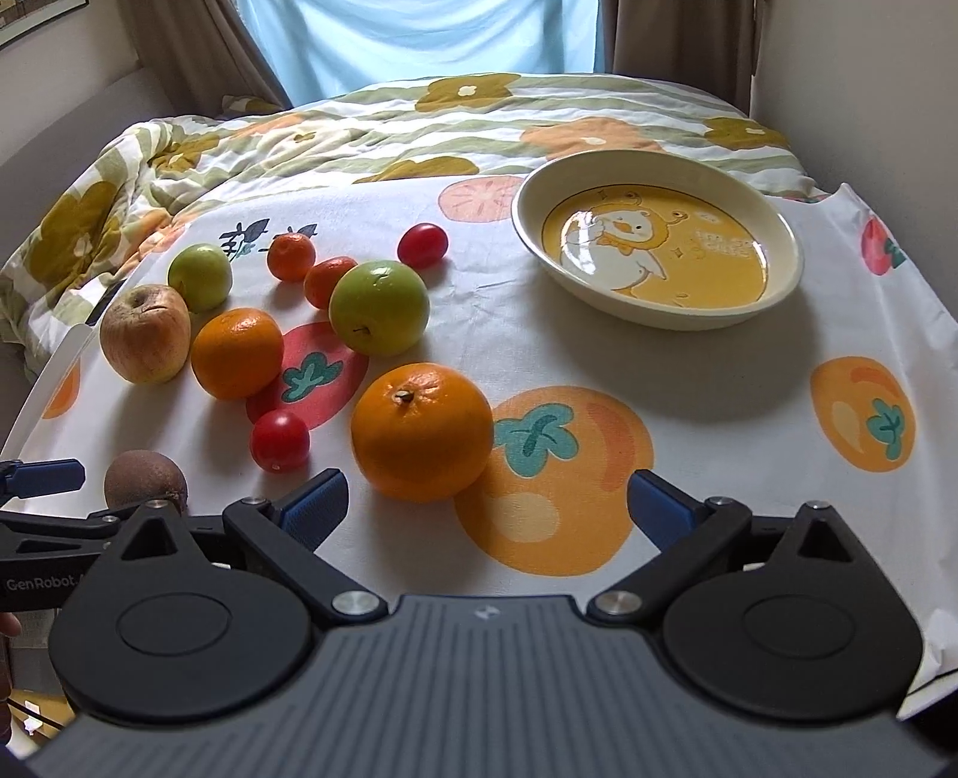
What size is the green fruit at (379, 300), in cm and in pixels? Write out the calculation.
True size ≈ 5.1 cm
Edge pixels: (379, 261), (379, 355)
Size in the image = 355 - 261 = 94 px
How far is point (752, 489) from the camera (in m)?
0.177
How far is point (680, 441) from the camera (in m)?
0.199
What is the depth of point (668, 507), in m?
0.102
